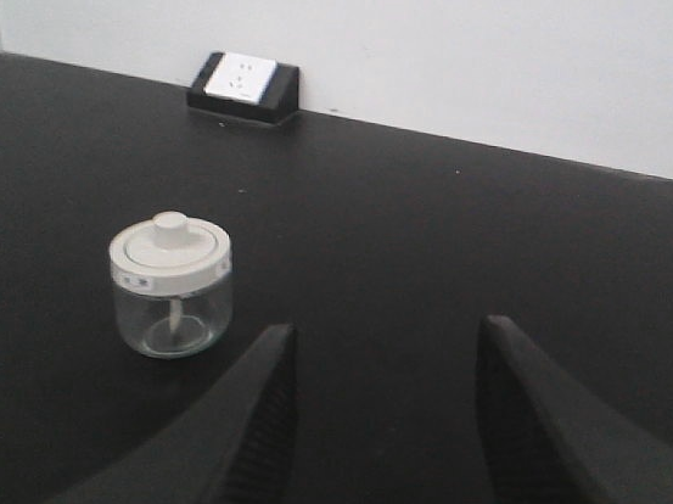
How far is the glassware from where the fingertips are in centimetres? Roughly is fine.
32 centimetres.

